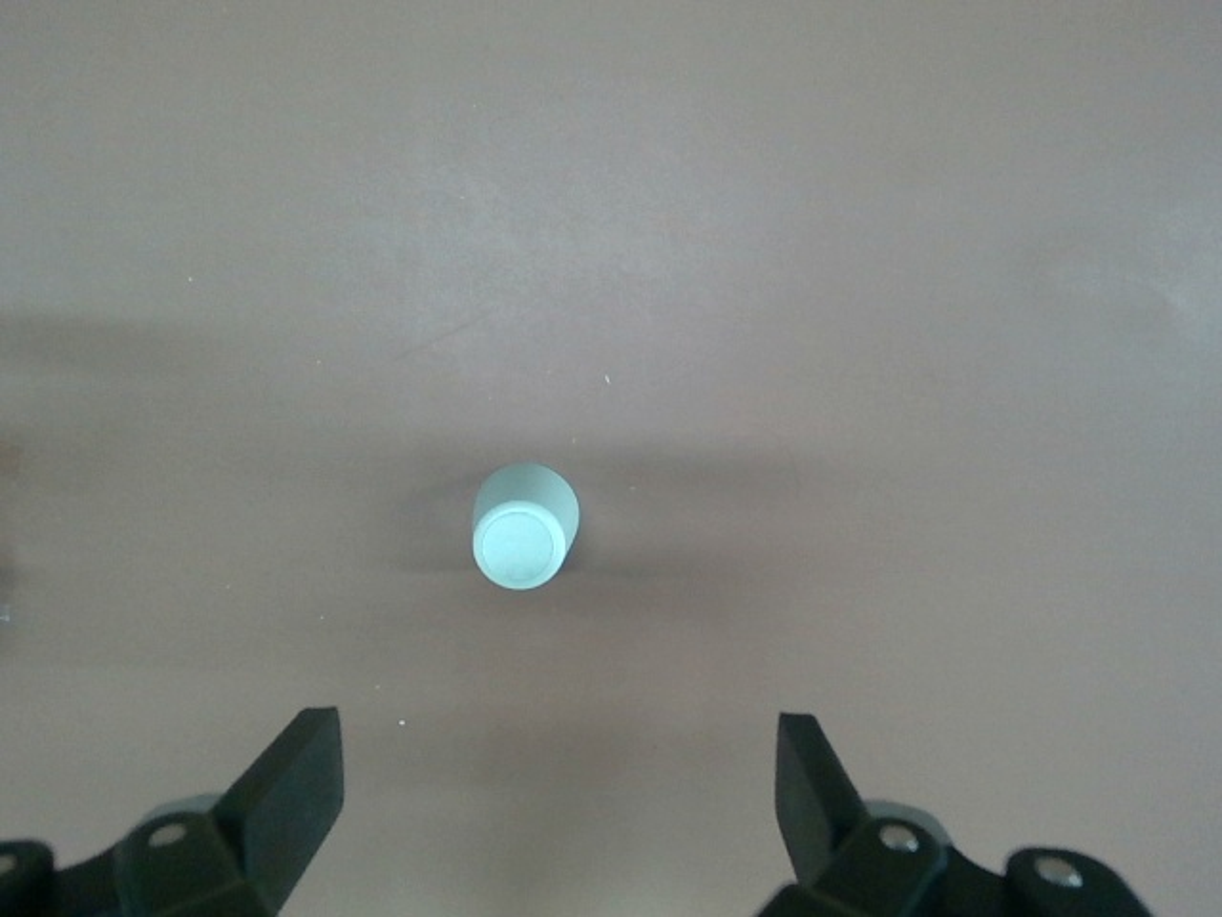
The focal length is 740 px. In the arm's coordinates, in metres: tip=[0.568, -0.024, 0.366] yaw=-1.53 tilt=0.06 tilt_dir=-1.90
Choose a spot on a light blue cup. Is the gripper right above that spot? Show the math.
Light blue cup: at (527, 514)
Spot straight below the gripper: (567, 475)
Offset right in the picture: about -0.023 m
Offset up in the picture: about -0.010 m
Picture right, in the arm's axes = (cos(yaw), sin(yaw)) = (cos(-1.53), sin(-1.53)) = (0.041, -0.999)
Picture up, in the arm's axes = (-sin(yaw), cos(yaw)) = (0.999, 0.041)
Move = offset right * picture right + offset up * picture up = -0.023 * (0.041, -0.999) + (-0.010) * (0.999, 0.041) = (-0.011, 0.023) m
New position = tip + move = (0.568, -0.024) + (-0.011, 0.023) = (0.557, -0.001) m
Length of the move = sqrt((-0.011)^2 + 0.023^2) = 0.025 m
Lined up (within 0.02 m)? 0.025 >= 0.02, so no
